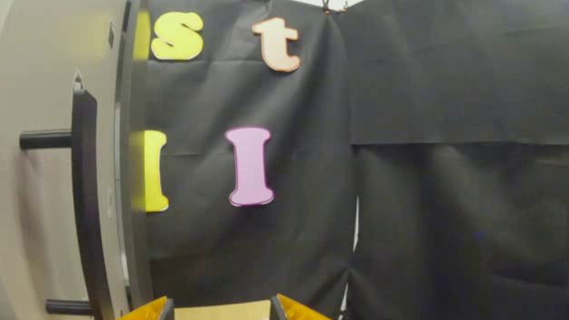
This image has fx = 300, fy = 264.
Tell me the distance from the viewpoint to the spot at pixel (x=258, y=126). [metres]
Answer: The range from the camera to the spot at pixel (x=258, y=126) is 0.986 m.
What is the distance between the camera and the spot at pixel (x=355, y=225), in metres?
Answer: The scene depth at the spot at pixel (x=355, y=225) is 1.092 m.
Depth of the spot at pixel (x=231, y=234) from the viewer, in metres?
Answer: Relative to the camera, the spot at pixel (x=231, y=234) sits at a depth of 0.958 m.
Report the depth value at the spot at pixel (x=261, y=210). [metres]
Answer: Looking through the camera, the spot at pixel (x=261, y=210) is about 0.991 m away.
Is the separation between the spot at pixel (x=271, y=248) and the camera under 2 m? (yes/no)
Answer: yes
